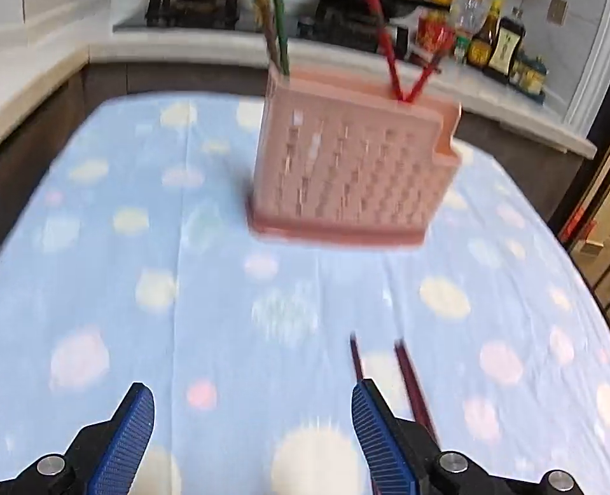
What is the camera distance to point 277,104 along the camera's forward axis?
0.910 feet

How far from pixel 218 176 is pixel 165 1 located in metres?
0.734

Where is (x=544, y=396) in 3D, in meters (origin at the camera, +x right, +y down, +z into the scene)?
(0.223, 0.127, 0.289)

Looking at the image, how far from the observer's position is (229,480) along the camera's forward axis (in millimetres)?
192

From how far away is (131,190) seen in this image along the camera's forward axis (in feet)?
1.182

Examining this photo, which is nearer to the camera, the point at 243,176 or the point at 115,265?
the point at 115,265

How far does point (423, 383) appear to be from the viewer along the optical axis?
0.274 meters

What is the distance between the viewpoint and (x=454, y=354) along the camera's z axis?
0.303 meters

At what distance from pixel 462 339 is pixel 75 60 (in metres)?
0.726

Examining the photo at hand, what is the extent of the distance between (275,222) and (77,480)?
0.297 m

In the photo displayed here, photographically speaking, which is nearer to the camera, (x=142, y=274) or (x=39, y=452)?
(x=39, y=452)

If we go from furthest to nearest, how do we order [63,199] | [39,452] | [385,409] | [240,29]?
[240,29] → [63,199] → [39,452] → [385,409]

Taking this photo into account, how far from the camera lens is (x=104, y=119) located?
0.465 metres

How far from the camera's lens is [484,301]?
0.361 meters

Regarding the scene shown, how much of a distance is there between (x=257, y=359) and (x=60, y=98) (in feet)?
1.890

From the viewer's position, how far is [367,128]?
0.966 feet

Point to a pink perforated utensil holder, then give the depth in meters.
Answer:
(352, 170), 0.319 meters

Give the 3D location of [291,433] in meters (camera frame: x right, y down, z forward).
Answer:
(-0.006, 0.115, 0.224)

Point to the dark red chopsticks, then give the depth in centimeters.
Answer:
[415, 386], 27.0 centimeters
